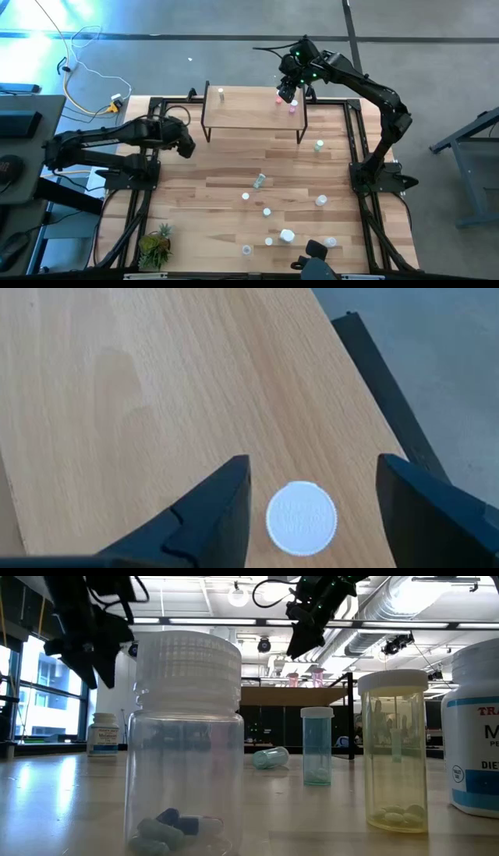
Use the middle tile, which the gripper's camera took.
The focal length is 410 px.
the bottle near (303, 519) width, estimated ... 2.6 cm.
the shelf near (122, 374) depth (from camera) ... 23.0 cm.
